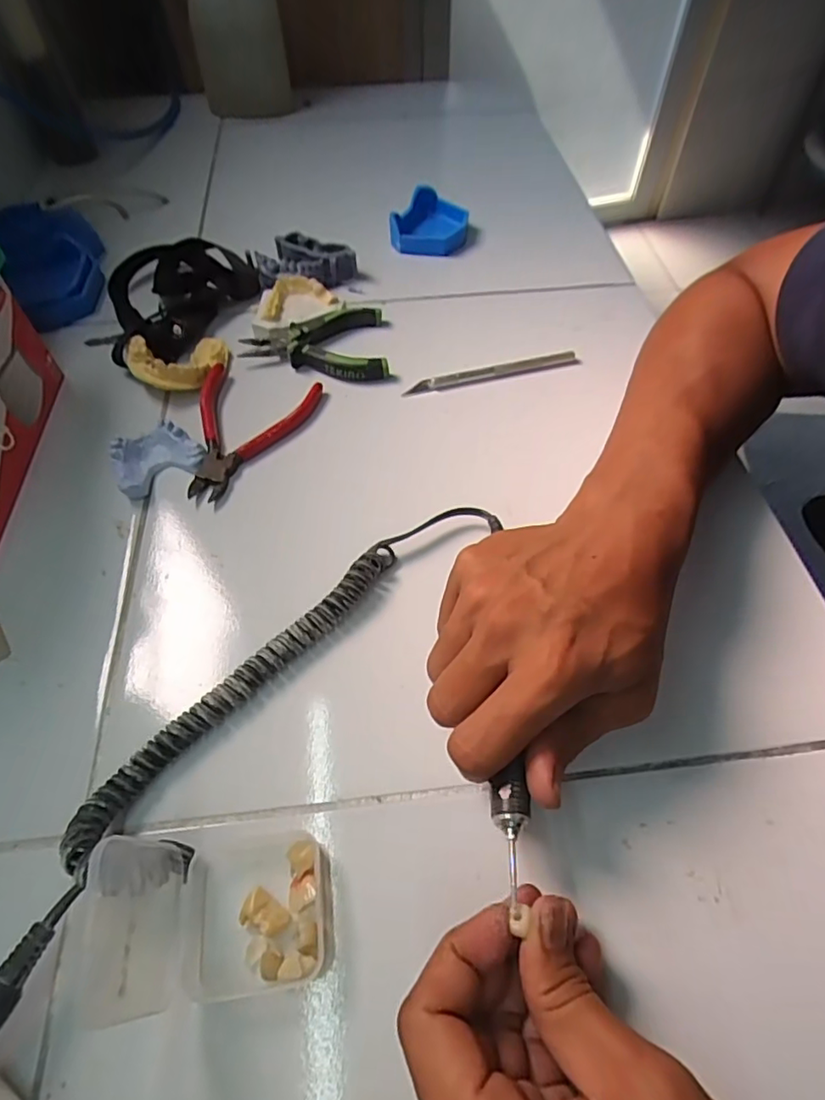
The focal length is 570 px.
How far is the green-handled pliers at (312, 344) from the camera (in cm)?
45.5
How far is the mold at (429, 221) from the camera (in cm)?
56.1
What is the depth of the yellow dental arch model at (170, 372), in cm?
43.5
